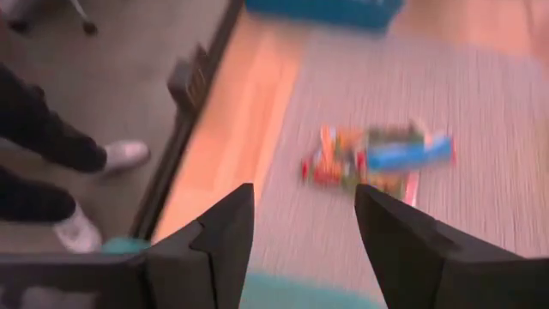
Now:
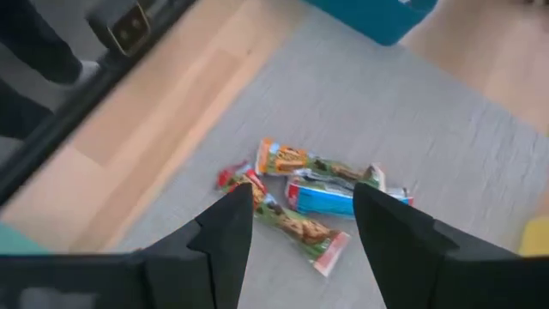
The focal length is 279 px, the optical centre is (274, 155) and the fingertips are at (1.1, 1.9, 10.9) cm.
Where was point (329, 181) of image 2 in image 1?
[386, 141]
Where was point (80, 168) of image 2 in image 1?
[194, 198]
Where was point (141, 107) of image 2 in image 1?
[219, 141]
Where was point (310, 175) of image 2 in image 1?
[369, 141]
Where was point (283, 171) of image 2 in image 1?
[347, 145]
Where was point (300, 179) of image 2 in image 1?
[363, 146]
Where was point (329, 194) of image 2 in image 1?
[391, 152]
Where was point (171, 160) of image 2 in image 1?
[259, 167]
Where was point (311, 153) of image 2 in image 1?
[361, 126]
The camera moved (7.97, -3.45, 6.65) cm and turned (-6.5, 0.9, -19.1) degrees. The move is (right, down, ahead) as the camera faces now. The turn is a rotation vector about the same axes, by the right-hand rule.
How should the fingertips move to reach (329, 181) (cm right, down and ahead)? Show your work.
In image 1: (386, 141)
Lens distortion: small
Without the rotation = (386, 141) rotated by (6.5, -0.9, 19.1) degrees = (385, 147)
Parallax in x = 385 − 329 = 56 px
Pixels from centre = 385 − 274 = 111 px
Depth = (focal length × move right − pixels from centre × move ahead) / parallax = (279 × 7.97 − 111 × 6.65) / 56 = (2223.63 − 738.15) / 56 = 1485.48 / 56 = 26.5 cm
Right of the camera = (x − centre x) × depth / focal length = (329 − 274) × 26.5 / 279 = 5.2 cm
Down from the camera = (y − centre y) × depth / focal length = (181 − 155) × 26.5 / 279 = 2.5 cm
Offset = (right, down, depth) − fingertips = (5.2, 2.5, 26.5) − (1.1, 1.9, 10.9) = (4.1, 0.6, 15.6) cm
Between the fingers? no
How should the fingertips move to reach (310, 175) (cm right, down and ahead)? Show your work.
In image 1: (369, 141)
Lens distortion: small
Without the rotation = (369, 141) rotated by (6.5, -0.9, 19.1) degrees = (369, 141)
Parallax in x = 369 − 310 = 59 px
Pixels from centre = 369 − 274 = 95 px
Depth = (focal length × move right − pixels from centre × move ahead) / parallax = (279 × 7.97 − 95 × 6.65) / 59 = (2223.63 − 631.75) / 59 = 1591.88 / 59 = 27.0 cm
Right of the camera = (x − centre x) × depth / focal length = (310 − 274) × 27.0 / 279 = 3.5 cm
Down from the camera = (y − centre y) × depth / focal length = (175 − 155) × 27.0 / 279 = 1.9 cm
Offset = (right, down, depth) − fingertips = (3.5, 1.9, 27.0) − (1.1, 1.9, 10.9) = (2.4, 0.0, 16.1) cm
Between the fingers? no
